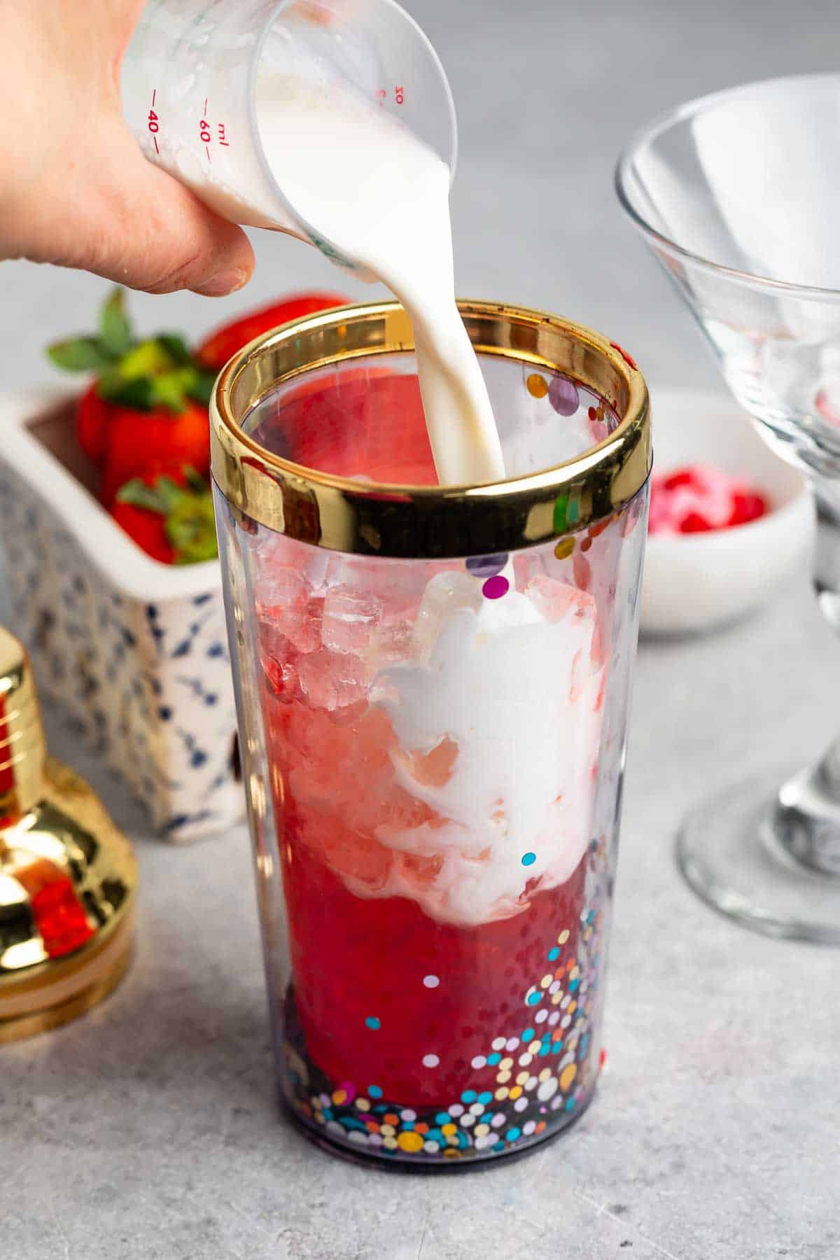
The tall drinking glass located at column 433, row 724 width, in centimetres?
Just about 7.6 cm.

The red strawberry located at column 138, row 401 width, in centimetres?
Just about 3.8 cm.

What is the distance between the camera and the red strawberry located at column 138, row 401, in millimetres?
Close to 648 mm.

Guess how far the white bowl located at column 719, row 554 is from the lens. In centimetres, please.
It's roughly 68.1 cm from the lens.

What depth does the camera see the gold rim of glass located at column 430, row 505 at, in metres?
It's 0.444 m away.

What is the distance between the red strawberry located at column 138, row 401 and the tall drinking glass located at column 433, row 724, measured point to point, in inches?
Roughly 8.3 in.

